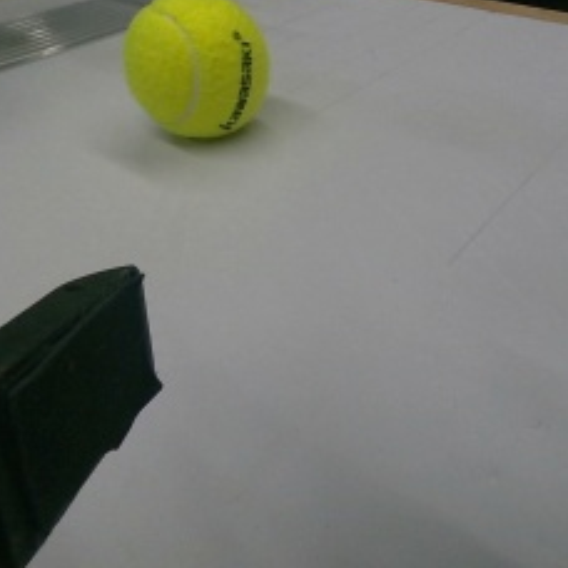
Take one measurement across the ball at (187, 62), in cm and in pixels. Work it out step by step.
Actual size ≈ 6.1 cm
Opposite edges: (125, 62), (267, 62)
Size in pixels = 267 − 125 = 142 px
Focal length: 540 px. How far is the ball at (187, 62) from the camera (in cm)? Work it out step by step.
Distance = focal length × actual size ÷ size in pixels = 540 × 6.1 ÷ 142 = 23.2 cm
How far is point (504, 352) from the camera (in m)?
0.165
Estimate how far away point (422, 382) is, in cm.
15.7
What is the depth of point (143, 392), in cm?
8.7
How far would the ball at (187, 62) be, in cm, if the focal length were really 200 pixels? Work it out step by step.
Distance = focal length × actual size ÷ size in pixels = 200 × 6.1 ÷ 142 = 8.6 cm
